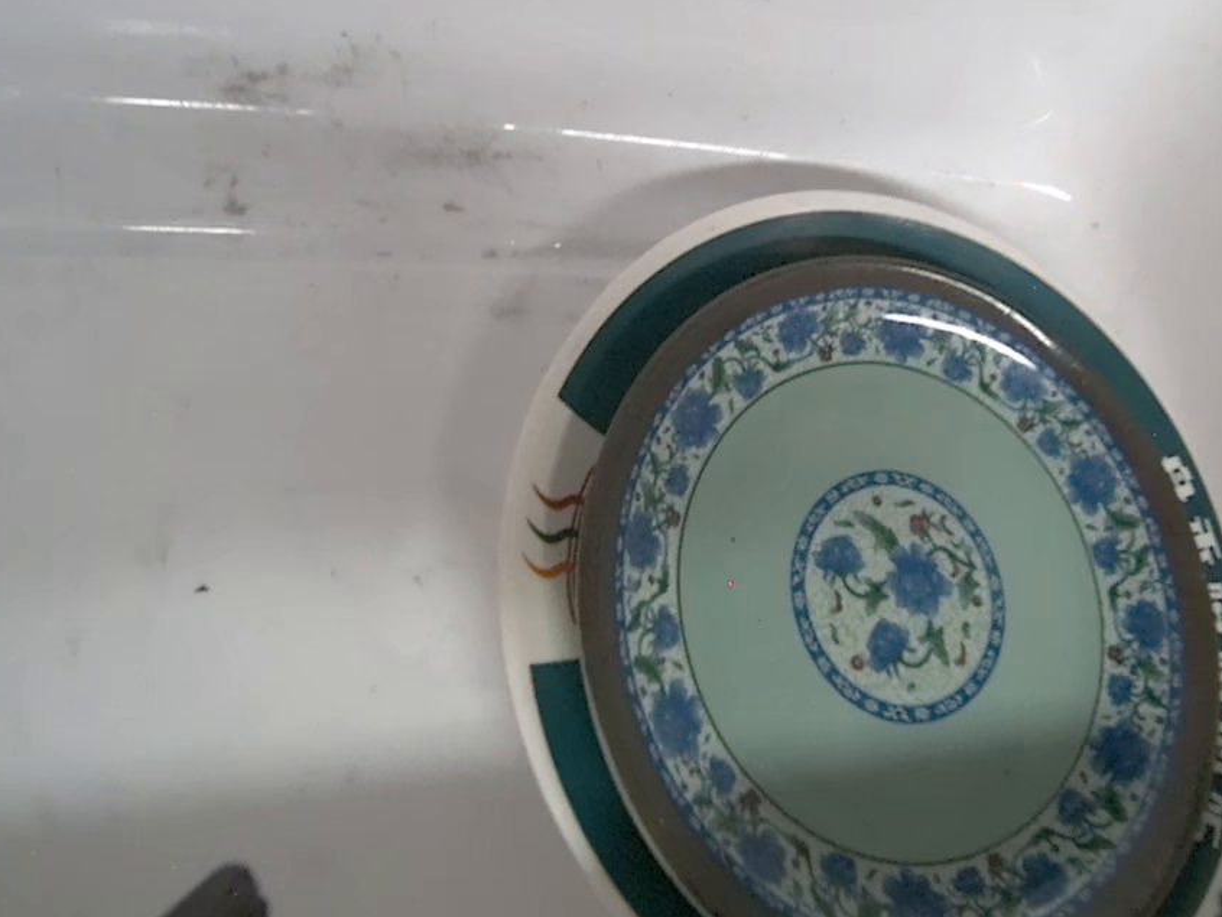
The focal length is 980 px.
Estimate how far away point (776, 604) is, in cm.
21.5
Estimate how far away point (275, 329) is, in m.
0.213
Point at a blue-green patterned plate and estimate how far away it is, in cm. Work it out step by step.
Pixel: (906, 601)
Edge pixels: (615, 421), (1185, 870)
Apparent size = sqrt((1185 - 615)^2 + (870 - 421)^2) = 726 px
Actual size ≈ 15.1 cm
Distance = focal length * actual size / apparent size = 980 * 15.1 / 726 = 20.4 cm
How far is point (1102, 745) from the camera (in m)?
0.224
